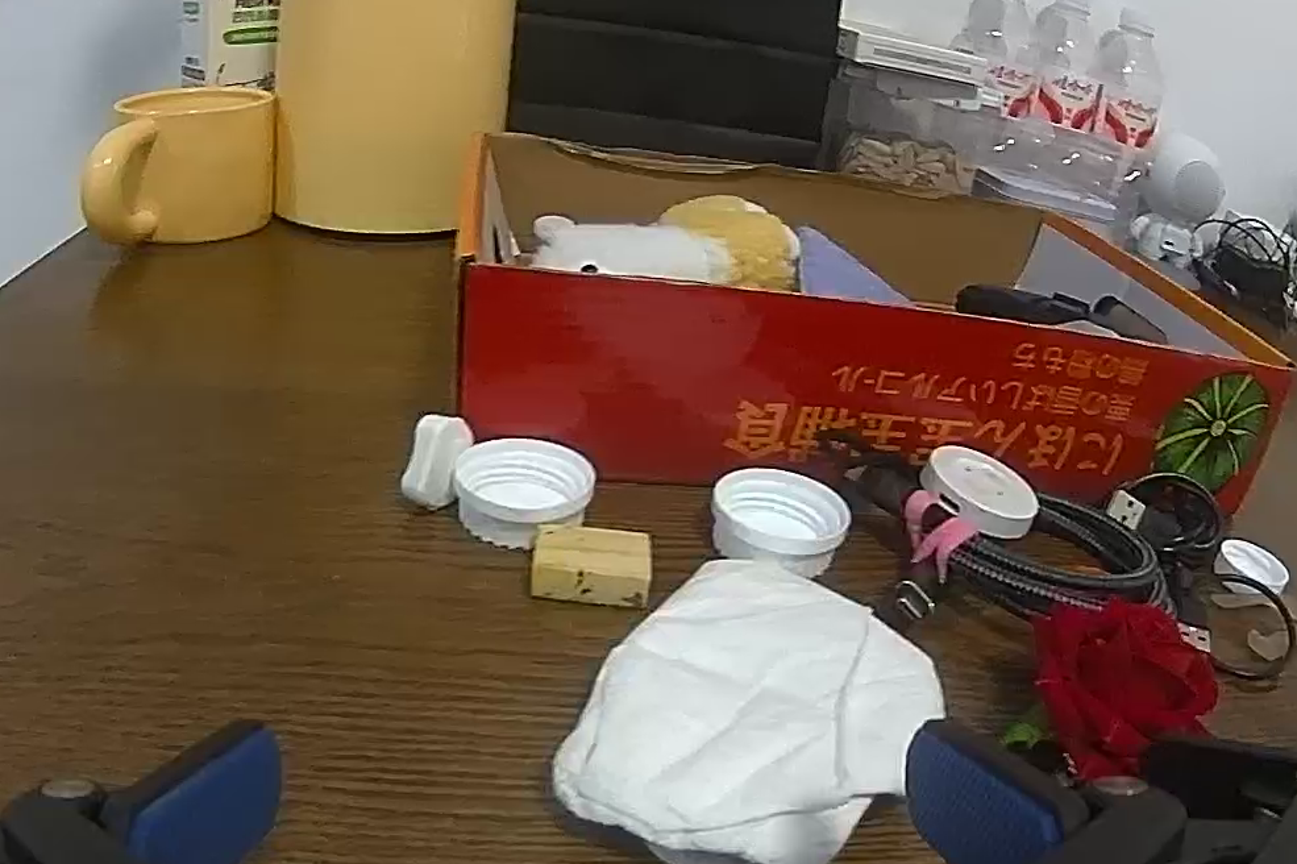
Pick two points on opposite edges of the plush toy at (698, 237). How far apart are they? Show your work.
Real size ≈ 11.4 cm
Edges: (535, 223), (798, 246)
Apparent size = √((798 - 535)² + (246 - 223)²) = 264 px
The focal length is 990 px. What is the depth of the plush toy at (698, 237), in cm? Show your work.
Depth = focal length × real size / apparent size = 990 × 11.4 / 264 = 42.8 cm
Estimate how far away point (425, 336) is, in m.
0.415
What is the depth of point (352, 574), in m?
0.263
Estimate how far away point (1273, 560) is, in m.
0.305
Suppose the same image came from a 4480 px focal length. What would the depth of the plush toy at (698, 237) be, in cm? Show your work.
Depth = focal length × real size / apparent size = 4480 × 11.4 / 264 = 193.5 cm
